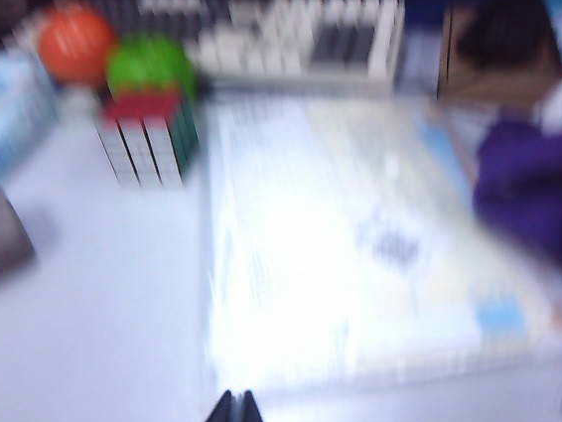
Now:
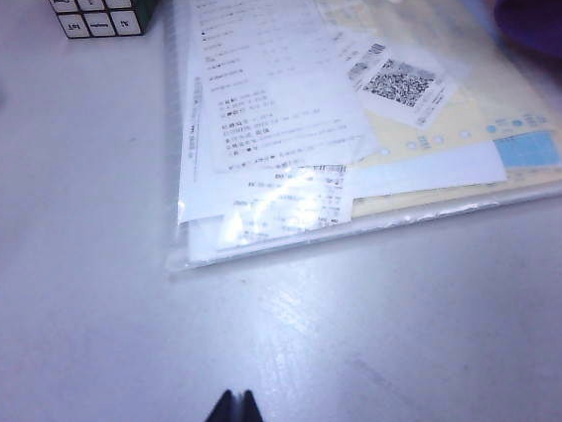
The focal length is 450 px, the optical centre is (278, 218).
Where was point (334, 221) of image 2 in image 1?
[340, 374]
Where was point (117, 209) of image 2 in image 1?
[158, 348]
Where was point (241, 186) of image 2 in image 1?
[264, 335]
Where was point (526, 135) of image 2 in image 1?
[498, 304]
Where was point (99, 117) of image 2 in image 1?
[145, 258]
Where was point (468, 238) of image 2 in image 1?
[450, 396]
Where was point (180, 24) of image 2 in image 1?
[214, 174]
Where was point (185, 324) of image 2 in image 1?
out of view
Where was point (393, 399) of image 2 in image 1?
out of view
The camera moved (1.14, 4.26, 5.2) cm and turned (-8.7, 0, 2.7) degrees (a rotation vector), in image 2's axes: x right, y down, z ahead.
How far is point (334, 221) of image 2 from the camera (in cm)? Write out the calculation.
Match in image 1: (340, 374)
Lens distortion: small
Corrected for the turn = (340, 374) rotated by (8.7, 0, -2.7) degrees = (343, 298)
Disparity in y = 298 - 221 = 77 px
Pixels from centre = 298 - 218 = 80 px
Depth = (focal length · move down - pixels from centre · move ahead) / disparity = (450 · 4.26 - 80 · 5.2) / 77 = (1917 - 416) / 77 = 1501 / 77 = 19.5 cm
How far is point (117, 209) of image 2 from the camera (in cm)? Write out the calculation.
Match in image 1: (158, 348)
Lens distortion: small
Corrected for the turn = (158, 348) rotated by (8.7, 0, -2.7) degrees = (166, 282)
Disparity in y = 282 - 209 = 73 px
Pixels from centre = 282 - 218 = 64 px
Depth = (focal length · move down - pixels from centre · move ahead) / disparity = (450 · 4.26 - 64 · 5.2) / 73 = (1917 - 332.8) / 73 = 1584.2 / 73 = 21.7 cm
